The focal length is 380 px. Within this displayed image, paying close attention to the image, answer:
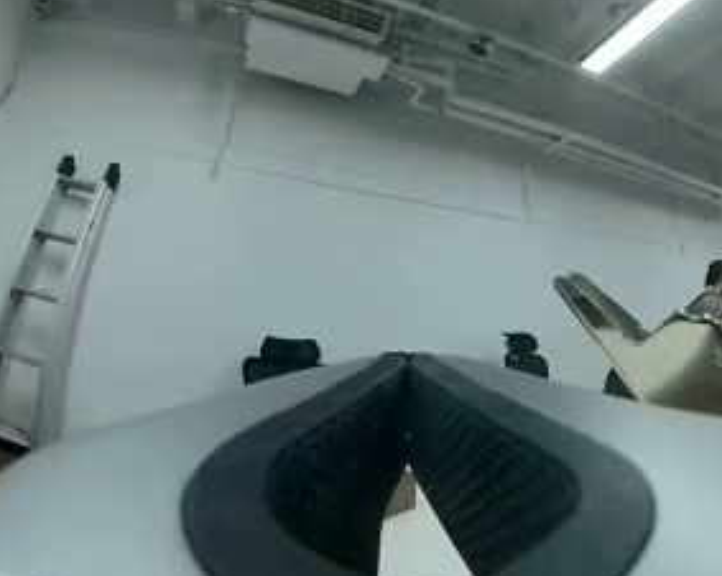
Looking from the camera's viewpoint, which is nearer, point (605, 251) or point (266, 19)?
point (266, 19)

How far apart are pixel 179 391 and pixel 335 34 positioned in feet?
19.33

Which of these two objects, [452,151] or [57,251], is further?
[452,151]

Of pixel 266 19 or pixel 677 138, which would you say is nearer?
pixel 266 19

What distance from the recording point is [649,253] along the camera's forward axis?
8.72 m

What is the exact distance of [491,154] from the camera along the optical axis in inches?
303.61

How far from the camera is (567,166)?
8329mm

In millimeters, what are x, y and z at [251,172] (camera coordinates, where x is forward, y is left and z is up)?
(6299, 1910, 1908)

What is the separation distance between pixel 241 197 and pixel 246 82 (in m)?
2.31

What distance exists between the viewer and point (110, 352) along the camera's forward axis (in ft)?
17.81

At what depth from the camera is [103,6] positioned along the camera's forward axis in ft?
17.94

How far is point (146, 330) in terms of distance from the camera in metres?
5.60

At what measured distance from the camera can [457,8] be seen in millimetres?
5811

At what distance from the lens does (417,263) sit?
689.3 centimetres

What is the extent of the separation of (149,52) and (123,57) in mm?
490

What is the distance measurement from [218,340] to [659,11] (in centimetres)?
794.7

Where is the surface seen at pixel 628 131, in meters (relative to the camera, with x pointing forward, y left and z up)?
(8.084, -7.090, 3.818)
